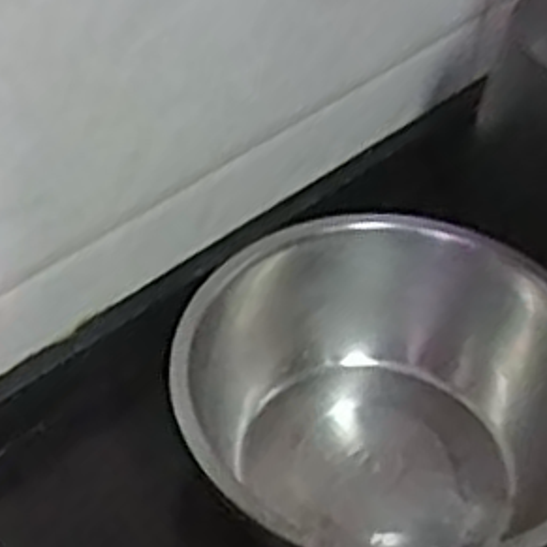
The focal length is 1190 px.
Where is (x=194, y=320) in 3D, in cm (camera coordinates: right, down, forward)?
(-4.3, 2.6, 65.5)

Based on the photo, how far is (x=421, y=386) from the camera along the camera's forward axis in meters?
0.791

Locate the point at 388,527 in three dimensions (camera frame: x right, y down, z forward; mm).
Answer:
(70, 155, 725)

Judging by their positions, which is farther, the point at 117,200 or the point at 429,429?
the point at 429,429

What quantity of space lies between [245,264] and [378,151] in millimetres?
219

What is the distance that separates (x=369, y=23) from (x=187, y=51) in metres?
0.169

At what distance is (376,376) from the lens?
0.786 meters

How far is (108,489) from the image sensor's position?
76.5cm

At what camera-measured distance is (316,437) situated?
757mm

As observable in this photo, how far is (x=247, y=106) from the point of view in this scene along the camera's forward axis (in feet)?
2.403

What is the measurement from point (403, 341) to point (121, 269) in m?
0.190

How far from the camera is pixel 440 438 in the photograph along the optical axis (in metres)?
0.776

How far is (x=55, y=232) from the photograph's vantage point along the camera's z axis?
0.687 metres

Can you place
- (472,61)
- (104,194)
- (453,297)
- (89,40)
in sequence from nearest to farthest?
1. (89,40)
2. (104,194)
3. (453,297)
4. (472,61)

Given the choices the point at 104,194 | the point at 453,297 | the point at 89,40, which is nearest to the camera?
the point at 89,40

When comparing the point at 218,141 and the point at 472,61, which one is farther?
the point at 472,61

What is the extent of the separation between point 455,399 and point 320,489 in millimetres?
118

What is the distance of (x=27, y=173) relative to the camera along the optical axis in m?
0.646

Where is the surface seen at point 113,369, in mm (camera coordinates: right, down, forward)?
(-103, 62, 767)

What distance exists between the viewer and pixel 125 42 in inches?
25.16

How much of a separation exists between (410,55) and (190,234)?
223 mm

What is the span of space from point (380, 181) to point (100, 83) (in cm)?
31.2

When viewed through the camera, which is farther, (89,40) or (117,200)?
(117,200)
